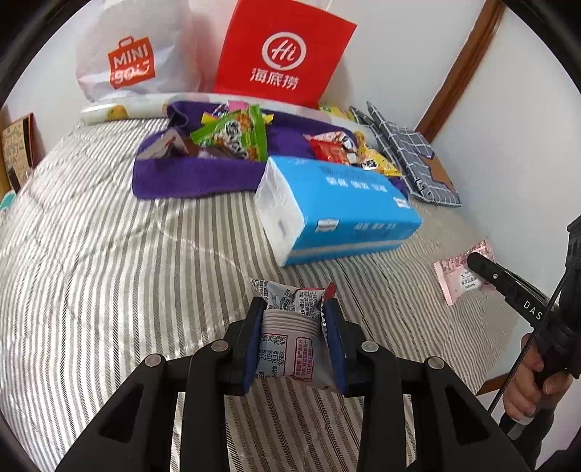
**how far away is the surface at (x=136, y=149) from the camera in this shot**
224 millimeters.

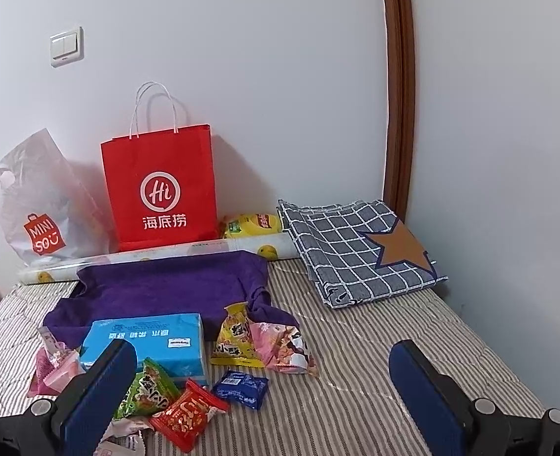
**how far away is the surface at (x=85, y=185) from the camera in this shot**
628 millimeters.

